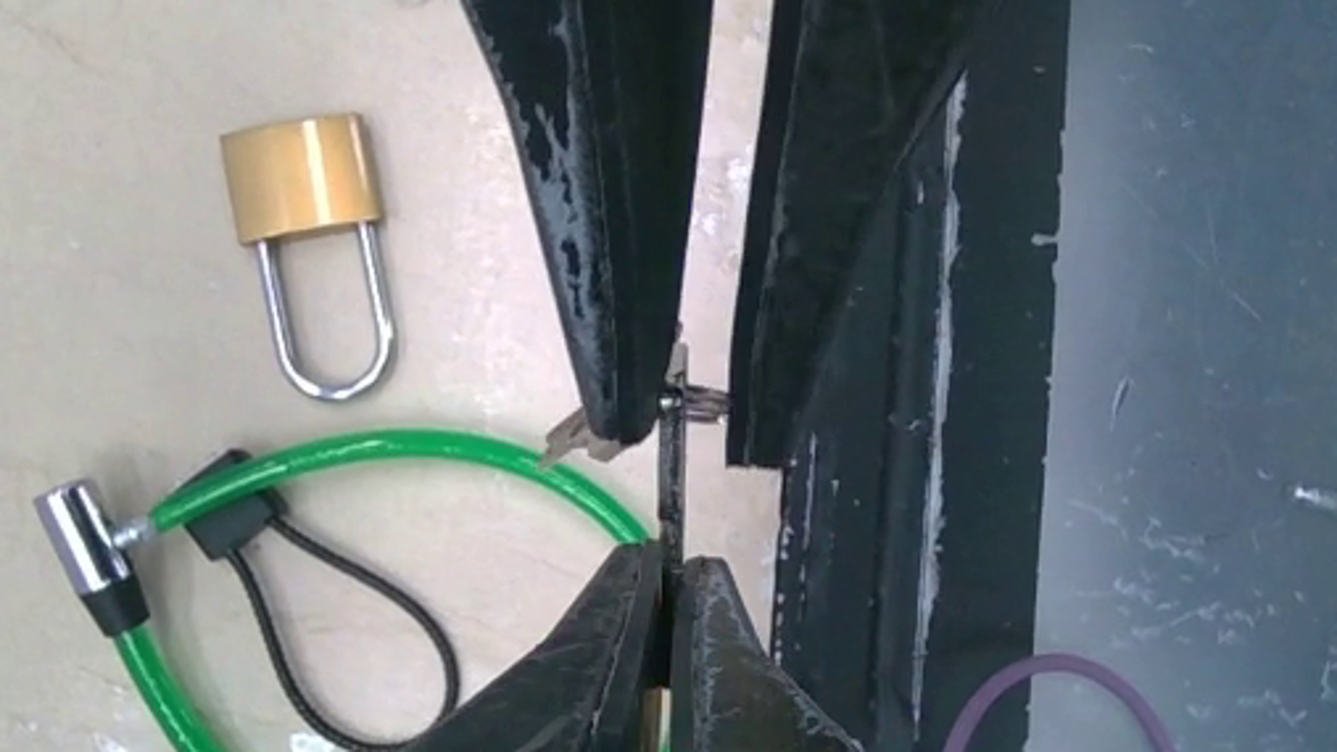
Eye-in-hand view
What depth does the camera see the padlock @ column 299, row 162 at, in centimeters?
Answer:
about 45.1 centimeters
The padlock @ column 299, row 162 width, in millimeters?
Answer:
about 48 millimeters
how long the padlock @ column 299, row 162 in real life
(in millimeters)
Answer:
about 112 millimeters
